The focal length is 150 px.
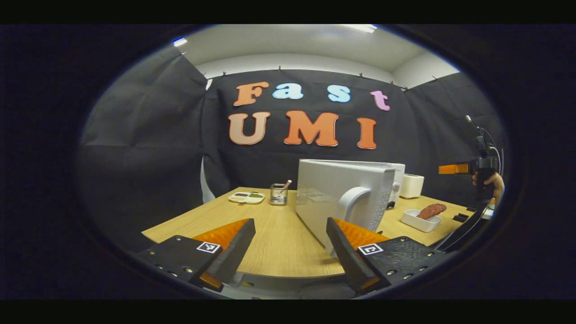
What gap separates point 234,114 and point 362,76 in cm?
113.8

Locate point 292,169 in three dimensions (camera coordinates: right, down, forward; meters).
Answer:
(0.033, 0.038, 0.969)

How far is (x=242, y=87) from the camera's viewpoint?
99.3 cm

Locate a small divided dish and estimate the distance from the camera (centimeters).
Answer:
[245, 197], 68.5 centimeters

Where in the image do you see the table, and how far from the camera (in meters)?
[270, 234], 0.367 meters

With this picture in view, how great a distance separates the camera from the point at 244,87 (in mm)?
992

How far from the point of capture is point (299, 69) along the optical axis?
952 mm

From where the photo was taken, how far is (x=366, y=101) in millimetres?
885

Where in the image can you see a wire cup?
[278, 194]

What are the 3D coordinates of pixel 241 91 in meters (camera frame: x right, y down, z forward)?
(-0.377, -0.683, 0.996)

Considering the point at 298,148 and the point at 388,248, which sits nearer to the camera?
the point at 388,248

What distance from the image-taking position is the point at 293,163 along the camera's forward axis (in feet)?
3.167

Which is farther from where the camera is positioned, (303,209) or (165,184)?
(165,184)

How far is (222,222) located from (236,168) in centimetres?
67.1

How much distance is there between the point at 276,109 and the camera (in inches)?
38.01

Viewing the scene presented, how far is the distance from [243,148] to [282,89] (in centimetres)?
58.9

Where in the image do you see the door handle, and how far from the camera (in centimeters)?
(353, 200), 18.9 centimeters

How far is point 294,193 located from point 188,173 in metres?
0.802

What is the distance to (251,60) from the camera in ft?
3.429

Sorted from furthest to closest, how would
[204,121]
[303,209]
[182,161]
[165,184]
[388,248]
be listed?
[204,121]
[182,161]
[165,184]
[303,209]
[388,248]

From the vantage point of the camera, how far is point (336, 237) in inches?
4.44
